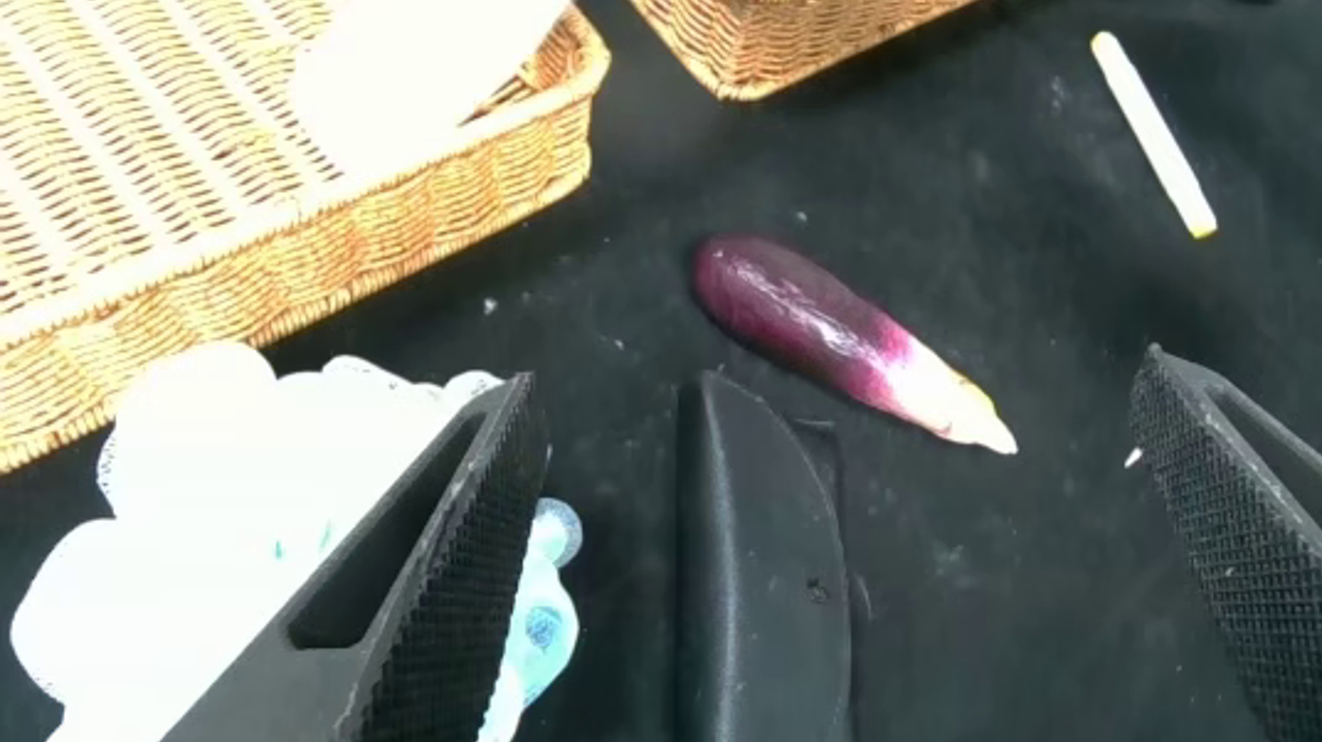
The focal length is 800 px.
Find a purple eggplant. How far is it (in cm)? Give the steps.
Position in the image: (775, 299)
Opposite edges: (696, 261), (996, 411)
Apparent size = √((996 - 696)² + (411 - 261)²) = 335 px
True size ≈ 15.3 cm
Depth = focal length × true size / apparent size = 800 × 15.3 / 335 = 36.5 cm
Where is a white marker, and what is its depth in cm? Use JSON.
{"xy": [1138, 107], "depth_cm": 50.8}
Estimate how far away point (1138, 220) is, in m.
0.476
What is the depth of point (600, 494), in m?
0.322
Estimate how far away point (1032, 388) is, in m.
0.404
